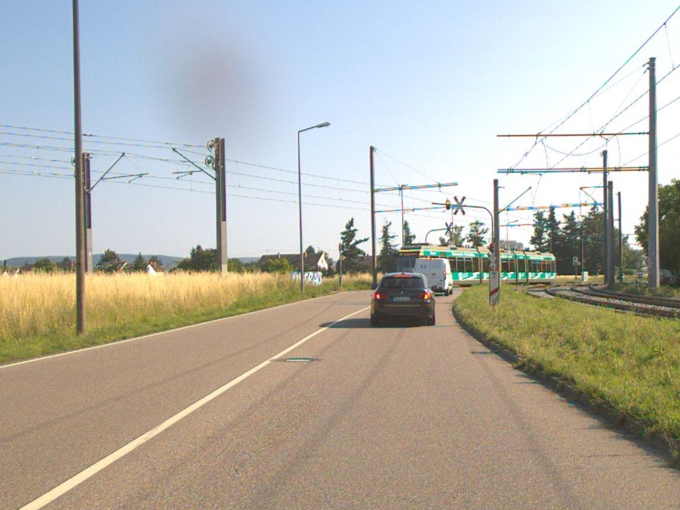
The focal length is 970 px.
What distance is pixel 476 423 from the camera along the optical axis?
980 cm

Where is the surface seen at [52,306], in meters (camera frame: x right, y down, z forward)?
(-7.80, 1.35, 26.84)

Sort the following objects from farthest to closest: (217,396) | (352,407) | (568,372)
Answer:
1. (568,372)
2. (217,396)
3. (352,407)

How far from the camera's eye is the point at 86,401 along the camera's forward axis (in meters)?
11.7

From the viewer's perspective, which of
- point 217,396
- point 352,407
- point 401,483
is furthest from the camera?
point 217,396

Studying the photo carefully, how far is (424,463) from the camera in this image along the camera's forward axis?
25.6 ft

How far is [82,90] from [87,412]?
14.1 meters

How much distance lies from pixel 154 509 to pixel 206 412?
4375 millimetres

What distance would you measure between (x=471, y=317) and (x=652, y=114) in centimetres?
2514

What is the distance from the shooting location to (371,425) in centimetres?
967

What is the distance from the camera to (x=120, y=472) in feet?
24.6

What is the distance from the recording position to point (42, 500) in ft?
20.9

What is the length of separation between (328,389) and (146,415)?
9.13 feet

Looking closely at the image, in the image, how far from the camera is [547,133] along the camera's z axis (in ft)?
157

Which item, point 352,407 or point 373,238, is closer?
point 352,407

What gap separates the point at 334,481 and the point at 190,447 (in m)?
1.96

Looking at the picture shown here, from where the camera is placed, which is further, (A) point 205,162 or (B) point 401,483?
(A) point 205,162

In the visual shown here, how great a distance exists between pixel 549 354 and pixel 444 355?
11.0 ft

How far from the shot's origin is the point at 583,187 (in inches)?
2709

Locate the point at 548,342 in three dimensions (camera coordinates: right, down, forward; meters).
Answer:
(3.62, 1.45, 16.69)

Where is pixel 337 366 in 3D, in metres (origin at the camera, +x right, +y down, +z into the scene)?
(-0.04, 1.71, 15.58)

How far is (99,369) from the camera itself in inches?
614

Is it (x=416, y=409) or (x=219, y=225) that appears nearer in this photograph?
(x=416, y=409)
